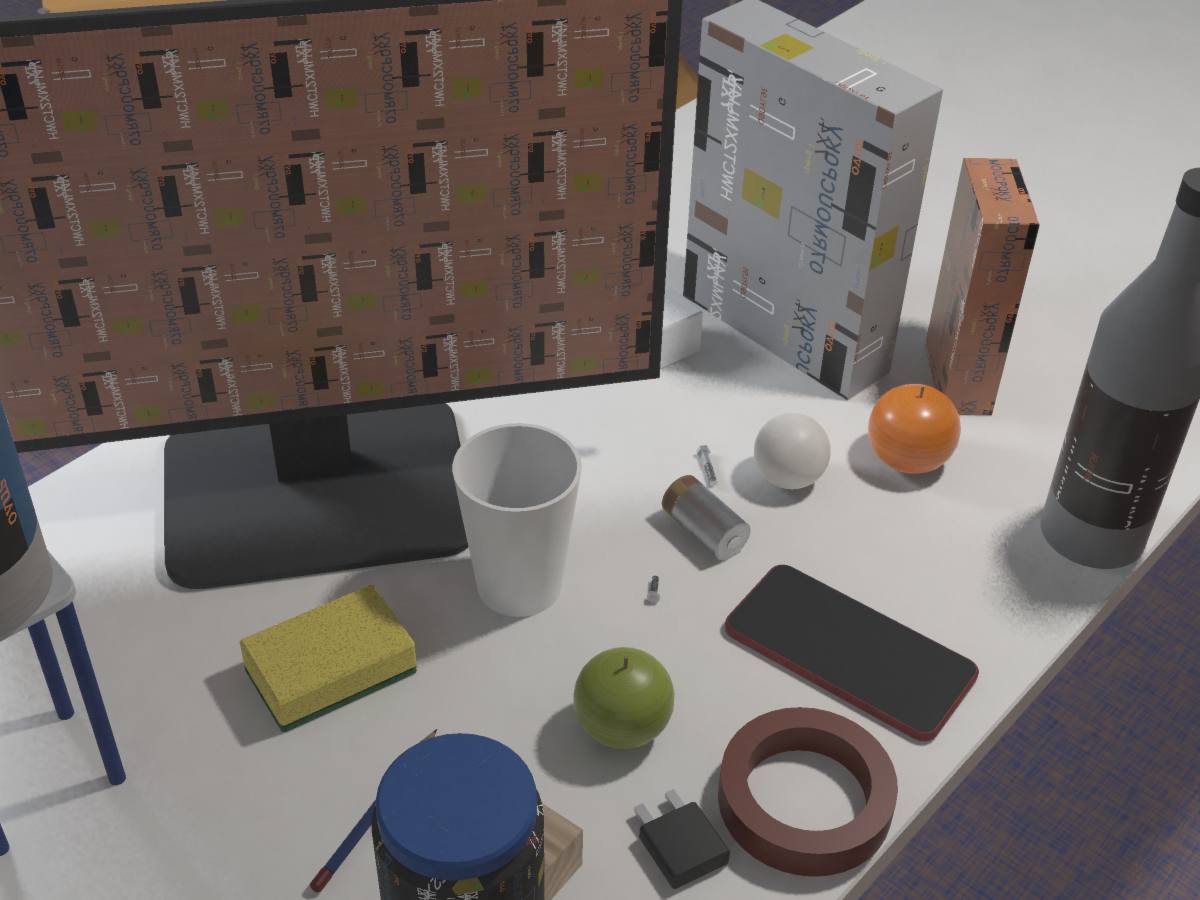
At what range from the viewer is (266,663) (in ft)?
3.307

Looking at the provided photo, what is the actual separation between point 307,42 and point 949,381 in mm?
566

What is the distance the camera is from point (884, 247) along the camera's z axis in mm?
1168

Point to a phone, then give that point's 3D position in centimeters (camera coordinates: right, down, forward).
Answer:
(853, 651), at (17.0, 13.5, 105.4)

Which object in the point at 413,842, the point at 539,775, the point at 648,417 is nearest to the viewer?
the point at 413,842

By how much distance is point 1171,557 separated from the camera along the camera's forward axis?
2179 millimetres

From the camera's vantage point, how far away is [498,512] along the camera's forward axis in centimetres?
99.8

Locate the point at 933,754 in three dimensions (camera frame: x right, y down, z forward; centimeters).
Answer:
(21.2, 19.4, 100.3)

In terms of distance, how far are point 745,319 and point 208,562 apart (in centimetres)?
48.2

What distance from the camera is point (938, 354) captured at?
1.259 metres

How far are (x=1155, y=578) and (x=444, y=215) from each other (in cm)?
145.3

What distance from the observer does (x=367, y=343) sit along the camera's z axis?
1.080 metres

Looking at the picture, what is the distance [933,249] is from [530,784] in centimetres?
77.8

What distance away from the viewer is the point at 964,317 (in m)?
1.181

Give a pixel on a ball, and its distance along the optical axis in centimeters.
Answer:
(792, 450), 114.2 centimeters

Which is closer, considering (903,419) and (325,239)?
(325,239)

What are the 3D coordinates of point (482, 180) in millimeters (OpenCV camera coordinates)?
(-75, -173, 1011)

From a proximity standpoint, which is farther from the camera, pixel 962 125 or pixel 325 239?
pixel 962 125

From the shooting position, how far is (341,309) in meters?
1.056
